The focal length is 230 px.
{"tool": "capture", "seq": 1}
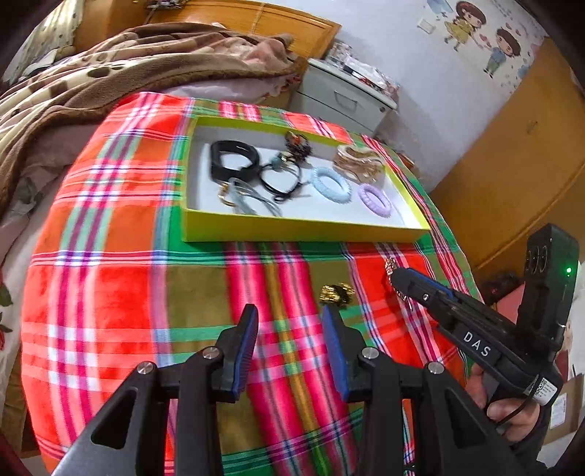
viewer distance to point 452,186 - 1.052m
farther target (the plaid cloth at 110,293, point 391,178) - point 391,178
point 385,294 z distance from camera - 0.201m
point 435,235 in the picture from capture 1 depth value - 0.312m
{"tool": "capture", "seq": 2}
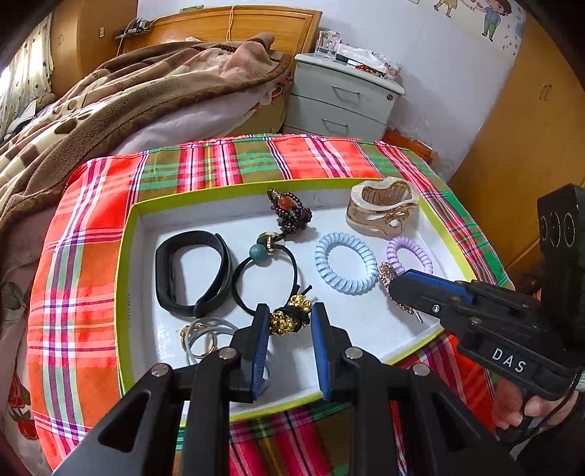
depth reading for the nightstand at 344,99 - 0.654m
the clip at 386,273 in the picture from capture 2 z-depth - 0.169m
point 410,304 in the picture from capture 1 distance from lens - 0.209m
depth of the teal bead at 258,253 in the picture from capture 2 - 0.159m
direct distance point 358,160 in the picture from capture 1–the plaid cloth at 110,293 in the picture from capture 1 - 0.298m
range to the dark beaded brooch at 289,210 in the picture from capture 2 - 0.170m
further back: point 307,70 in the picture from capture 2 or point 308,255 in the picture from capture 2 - point 307,70 in the picture from capture 2
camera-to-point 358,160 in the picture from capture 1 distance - 0.267m
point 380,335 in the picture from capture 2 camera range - 0.149m
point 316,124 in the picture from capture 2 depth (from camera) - 0.762m
